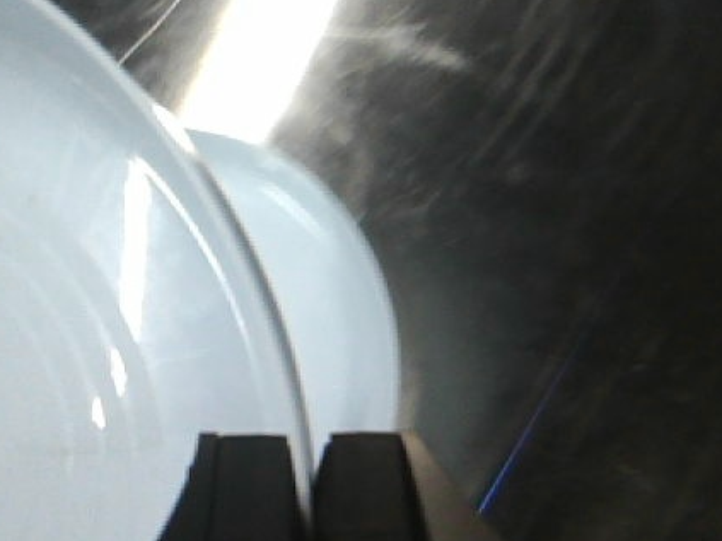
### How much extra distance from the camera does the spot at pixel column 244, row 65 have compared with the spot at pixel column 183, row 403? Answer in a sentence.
The spot at pixel column 244, row 65 is farther from the camera than the spot at pixel column 183, row 403 by 16.8 centimeters.

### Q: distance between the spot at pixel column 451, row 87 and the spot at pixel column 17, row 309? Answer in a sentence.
The spot at pixel column 451, row 87 and the spot at pixel column 17, row 309 sit about 18.8 centimeters from each other.

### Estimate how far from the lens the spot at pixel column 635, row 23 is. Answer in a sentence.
From where the picture was taken, the spot at pixel column 635, row 23 is about 29.4 centimeters away.

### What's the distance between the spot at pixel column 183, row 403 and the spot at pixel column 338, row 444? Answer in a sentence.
Taking depth into account, the spot at pixel column 183, row 403 and the spot at pixel column 338, row 444 are 4.1 centimeters apart.

